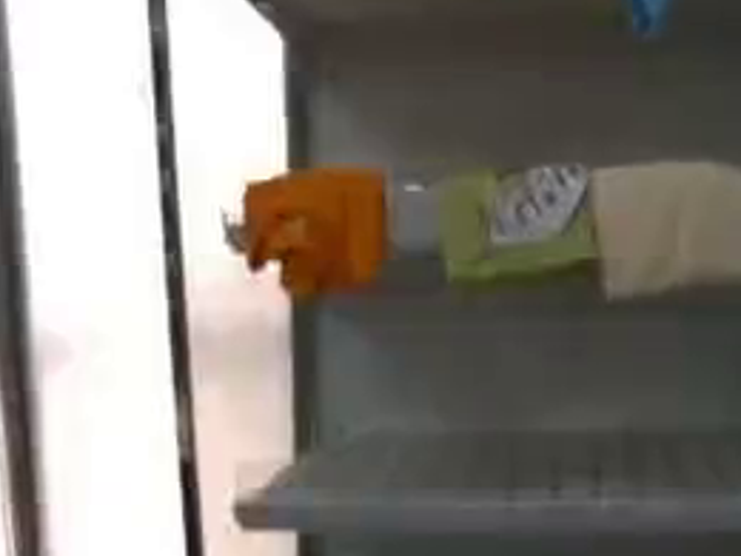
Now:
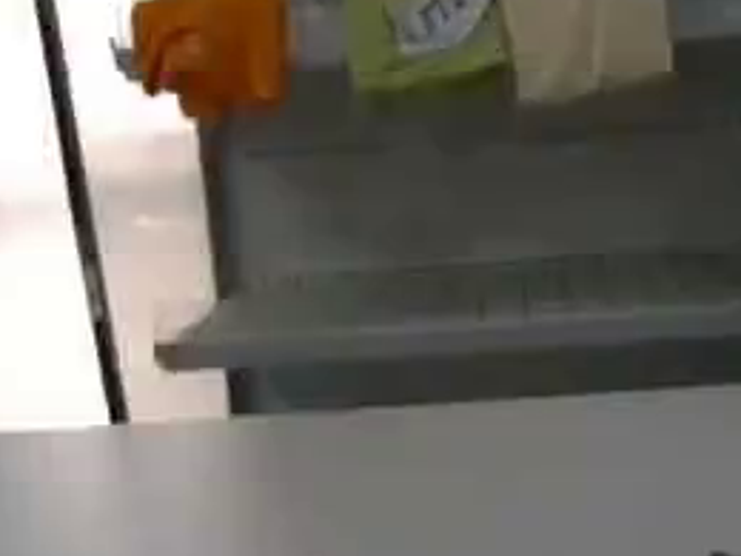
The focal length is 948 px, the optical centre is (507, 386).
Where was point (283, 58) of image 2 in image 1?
[382, 242]
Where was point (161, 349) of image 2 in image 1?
[236, 507]
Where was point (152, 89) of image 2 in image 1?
[256, 264]
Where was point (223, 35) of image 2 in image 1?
[327, 218]
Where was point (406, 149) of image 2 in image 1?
[488, 320]
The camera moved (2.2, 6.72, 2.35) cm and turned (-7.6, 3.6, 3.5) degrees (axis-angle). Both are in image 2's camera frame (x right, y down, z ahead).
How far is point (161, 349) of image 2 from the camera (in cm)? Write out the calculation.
Match in image 1: (236, 507)
Lens distortion: small
Corrected for the turn = (236, 507) rotated by (7.6, -3.6, -3.5) degrees = (177, 400)
Parallax in y = 400 - 349 = 51 px
Pixels from centre = 400 - 386 = 14 px
Depth = (focal length * move down - pixels from centre * move ahead) / parallax = (948 * 6.72 - 14 * 2.35) / 51 = (6370.56 - 32.9) / 51 = 6337.66 / 51 = 124.3 cm
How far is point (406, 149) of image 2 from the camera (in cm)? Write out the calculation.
Match in image 1: (488, 320)
Lens distortion: small
Corrected for the turn = (488, 320) rotated by (7.6, -3.6, -3.5) degrees = (419, 194)
Parallax in y = 194 - 149 = 45 px
Pixels from centre = 194 - 386 = -192 px
Depth = (focal length * move down - pixels from centre * move ahead) / parallax = (948 * 6.72 - (-192) * 2.35) / 45 = (6370.56 - (-451.2)) / 45 = 6821.76 / 45 = 151.6 cm
